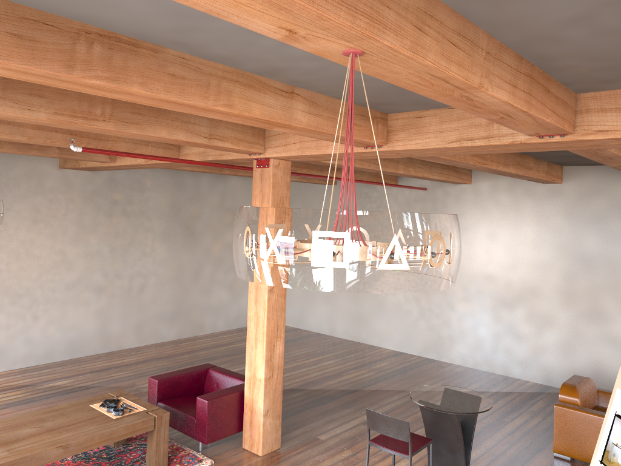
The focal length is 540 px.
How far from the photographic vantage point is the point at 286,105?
3581 mm

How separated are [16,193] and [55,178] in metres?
0.64

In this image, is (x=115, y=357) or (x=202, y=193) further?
(x=202, y=193)

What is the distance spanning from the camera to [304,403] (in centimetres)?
712

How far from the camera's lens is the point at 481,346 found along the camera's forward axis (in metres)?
9.02

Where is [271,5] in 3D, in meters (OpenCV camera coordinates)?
(-0.11, -0.58, 1.52)

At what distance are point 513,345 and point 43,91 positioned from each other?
25.3ft

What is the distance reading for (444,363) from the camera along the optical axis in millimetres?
9321

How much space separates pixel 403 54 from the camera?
1.95m

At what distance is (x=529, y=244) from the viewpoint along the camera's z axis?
856 cm

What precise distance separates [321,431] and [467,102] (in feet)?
15.6

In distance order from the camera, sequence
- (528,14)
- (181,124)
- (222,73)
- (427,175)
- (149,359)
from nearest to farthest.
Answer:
1. (528,14)
2. (222,73)
3. (181,124)
4. (427,175)
5. (149,359)

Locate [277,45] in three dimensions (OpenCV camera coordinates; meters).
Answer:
(-0.17, -0.83, 2.75)

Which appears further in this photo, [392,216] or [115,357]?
[115,357]

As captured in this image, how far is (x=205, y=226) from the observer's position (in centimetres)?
1077

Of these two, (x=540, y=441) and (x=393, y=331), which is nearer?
(x=540, y=441)

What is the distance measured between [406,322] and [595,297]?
10.7ft

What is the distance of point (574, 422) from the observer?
18.6ft

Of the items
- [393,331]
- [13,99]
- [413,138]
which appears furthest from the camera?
[393,331]

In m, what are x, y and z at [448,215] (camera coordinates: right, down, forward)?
(0.44, 0.02, 1.69)

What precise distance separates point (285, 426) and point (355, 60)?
17.5ft

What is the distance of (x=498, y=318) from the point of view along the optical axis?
29.0 ft

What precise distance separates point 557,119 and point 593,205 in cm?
545
